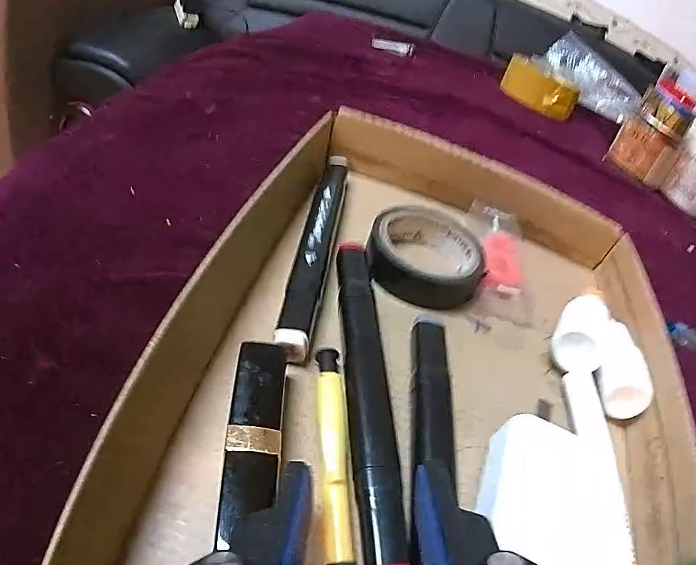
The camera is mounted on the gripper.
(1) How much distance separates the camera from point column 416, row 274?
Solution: about 7.9 inches
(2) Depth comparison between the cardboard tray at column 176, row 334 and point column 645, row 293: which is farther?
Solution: point column 645, row 293
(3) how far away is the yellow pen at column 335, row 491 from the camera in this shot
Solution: about 5.2 inches
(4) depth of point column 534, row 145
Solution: about 17.0 inches
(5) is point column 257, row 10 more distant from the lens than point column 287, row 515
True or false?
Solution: true
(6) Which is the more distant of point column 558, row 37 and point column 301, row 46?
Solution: point column 558, row 37
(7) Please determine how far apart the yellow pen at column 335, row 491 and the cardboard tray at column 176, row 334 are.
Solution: about 2.8 inches
